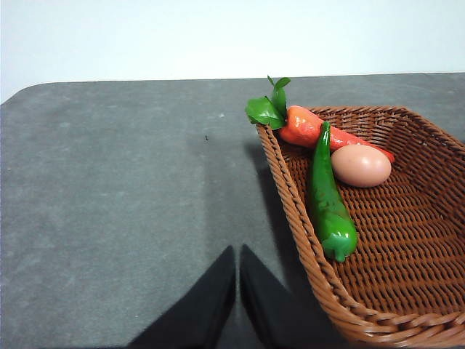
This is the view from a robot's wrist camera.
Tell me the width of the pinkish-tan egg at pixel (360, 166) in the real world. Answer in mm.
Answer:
58 millimeters
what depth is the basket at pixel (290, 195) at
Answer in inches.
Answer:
The depth is 10.0 inches.
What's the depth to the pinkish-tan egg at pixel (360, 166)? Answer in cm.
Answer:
The depth is 33.2 centimeters.
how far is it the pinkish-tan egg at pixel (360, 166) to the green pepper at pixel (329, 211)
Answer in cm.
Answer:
They're about 8.7 centimeters apart.
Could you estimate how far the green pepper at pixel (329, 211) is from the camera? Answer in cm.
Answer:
I'd estimate 27.0 centimeters.
